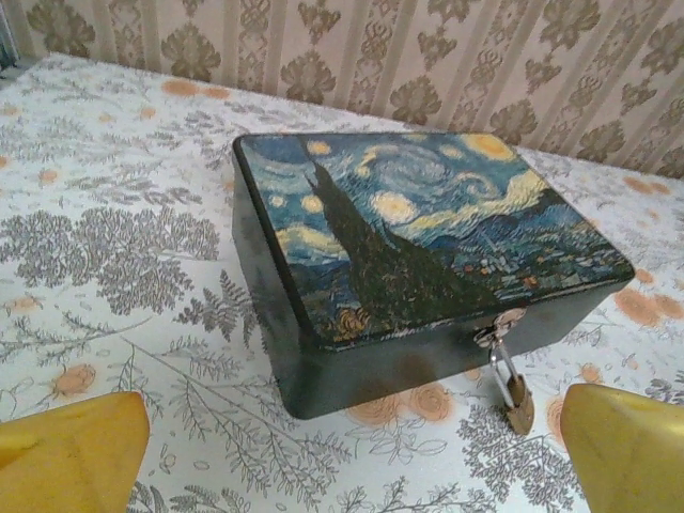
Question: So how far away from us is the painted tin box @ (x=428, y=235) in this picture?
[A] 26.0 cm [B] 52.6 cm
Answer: A

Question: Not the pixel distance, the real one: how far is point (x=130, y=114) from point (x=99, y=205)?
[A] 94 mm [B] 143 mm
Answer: B

